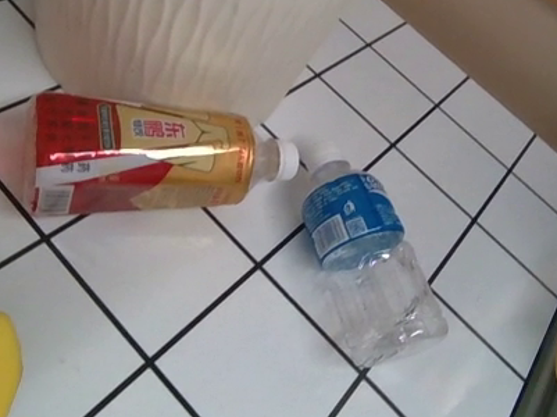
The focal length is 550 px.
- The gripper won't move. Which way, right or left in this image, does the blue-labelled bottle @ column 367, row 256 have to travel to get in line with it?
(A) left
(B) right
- A
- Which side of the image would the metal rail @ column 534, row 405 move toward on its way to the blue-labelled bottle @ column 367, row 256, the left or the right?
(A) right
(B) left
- B
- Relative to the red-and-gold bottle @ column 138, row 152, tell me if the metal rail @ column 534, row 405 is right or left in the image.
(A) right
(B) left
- A
